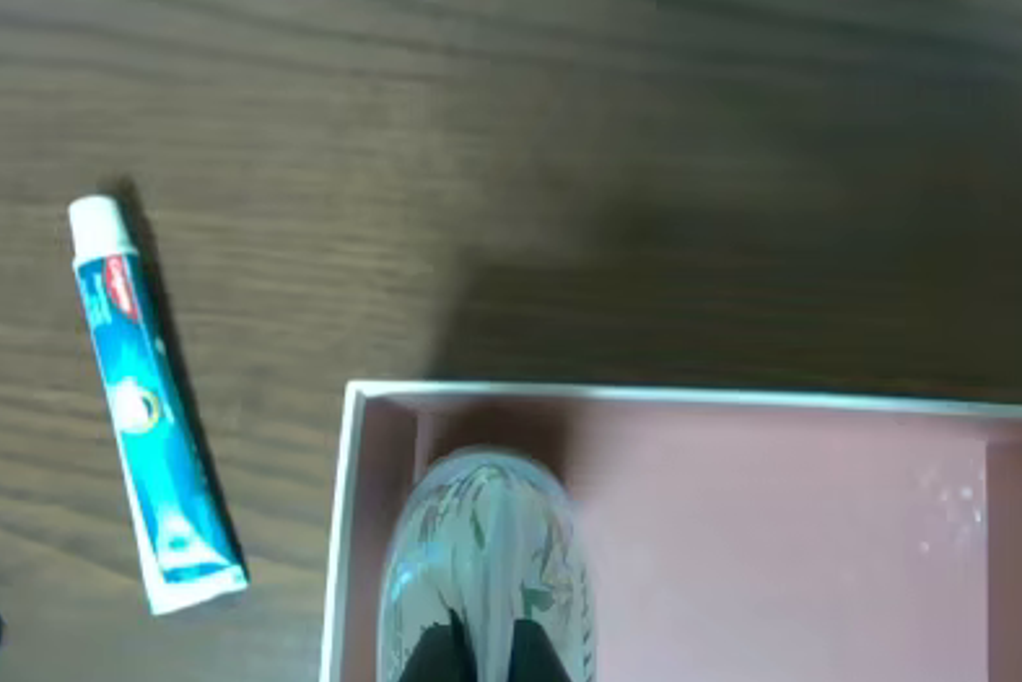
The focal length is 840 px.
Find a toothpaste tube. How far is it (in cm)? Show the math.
Location: (188, 551)
Edges: (99, 196), (199, 599)
Apparent size = sqrt((199 - 99)**2 + (599 - 196)**2) = 415 px
True size ~ 14.3 cm
Distance from the camera = focal length * true size / apparent size = 840 * 14.3 / 415 = 28.9 cm
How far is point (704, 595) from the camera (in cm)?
27.4
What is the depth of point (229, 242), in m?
0.307
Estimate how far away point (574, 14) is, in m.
0.302
